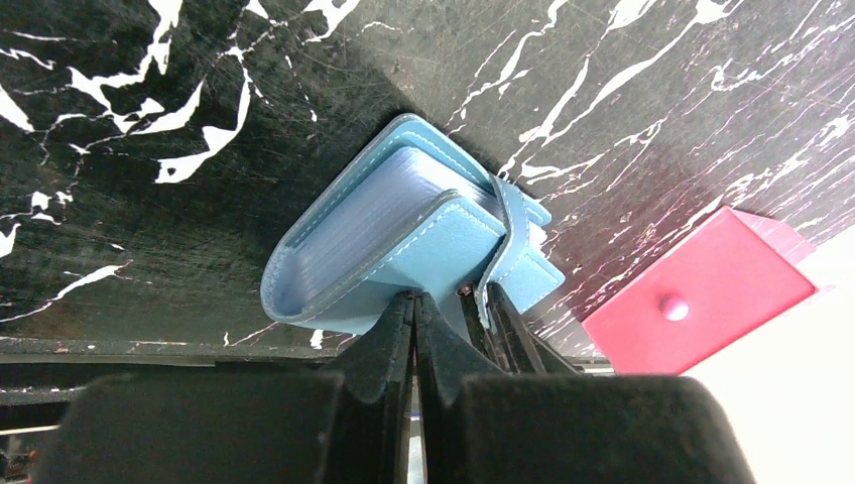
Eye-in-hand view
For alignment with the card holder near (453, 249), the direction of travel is right.
